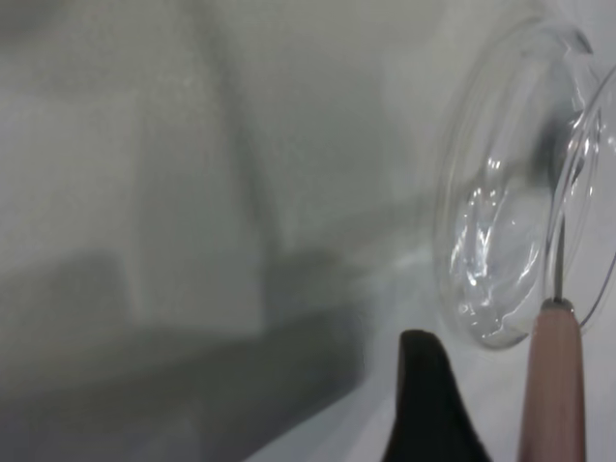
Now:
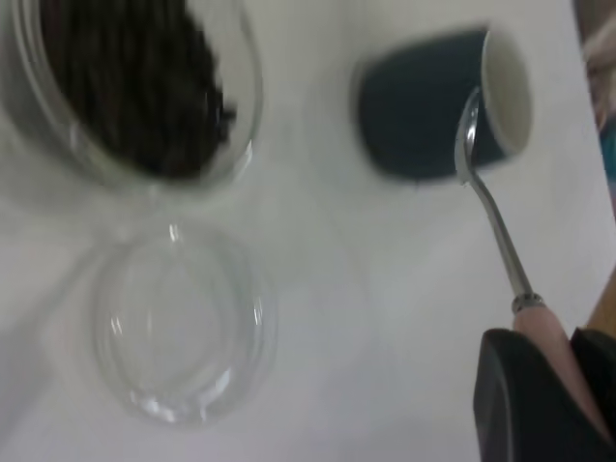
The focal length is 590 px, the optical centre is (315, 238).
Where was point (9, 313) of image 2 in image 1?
[365, 44]
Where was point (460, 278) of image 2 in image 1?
out of view
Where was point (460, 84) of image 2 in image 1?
out of view
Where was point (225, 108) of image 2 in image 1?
out of view
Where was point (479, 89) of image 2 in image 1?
out of view
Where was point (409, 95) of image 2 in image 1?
out of view
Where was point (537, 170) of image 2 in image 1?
out of view
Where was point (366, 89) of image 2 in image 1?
out of view
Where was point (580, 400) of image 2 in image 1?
on the gripper
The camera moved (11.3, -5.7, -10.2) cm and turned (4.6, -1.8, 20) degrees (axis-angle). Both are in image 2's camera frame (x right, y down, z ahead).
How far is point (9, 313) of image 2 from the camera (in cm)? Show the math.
Same point in image 1: (365, 44)
Lens distortion: small
Without the rotation = (365, 44) rotated by (-4.6, 1.8, -20) degrees = (322, 86)
Disparity in x = 322 - 9 = 313 px
Pixels from centre = 322 - 315 = 7 px
Depth = (focal length × move right - pixels from centre × move ahead) / disparity = (590 × 11.3 - 7 × (-10.2)) / 313 = (6667 - (-71.4)) / 313 = 6738.4 / 313 = 21.5 cm
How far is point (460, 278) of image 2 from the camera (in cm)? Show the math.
Same point in image 1: out of view, so can't triangulate
Depth ≈ 48.6 cm
